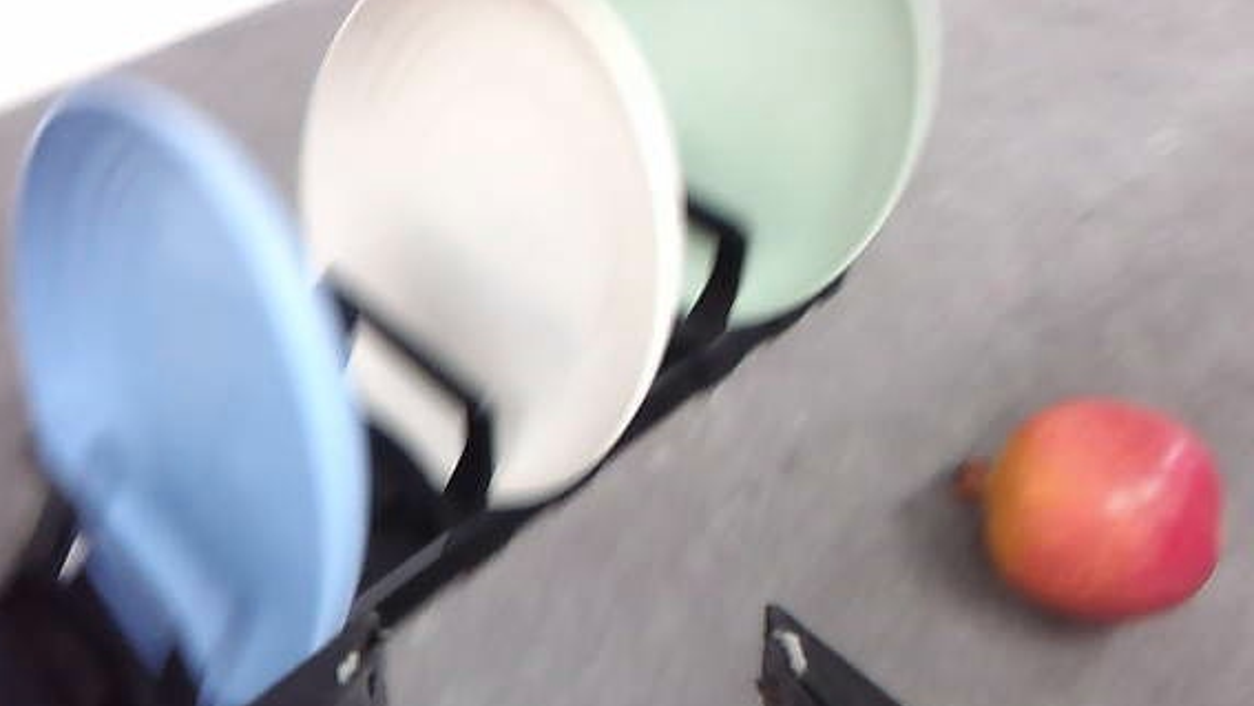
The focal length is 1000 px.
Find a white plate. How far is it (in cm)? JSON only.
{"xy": [489, 169], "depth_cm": 40.3}
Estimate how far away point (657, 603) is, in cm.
40.2
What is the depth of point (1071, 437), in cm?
36.7
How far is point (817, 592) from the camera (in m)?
0.40
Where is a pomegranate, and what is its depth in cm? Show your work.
Position in the image: (1100, 496)
Edge pixels: (1052, 406), (1152, 611)
Size in pixels = √((1152 - 1052)² + (611 - 406)²) = 228 px
True size ≈ 8.0 cm
Distance = focal length × true size / size in pixels = 1000 × 8.0 / 228 = 35.1 cm
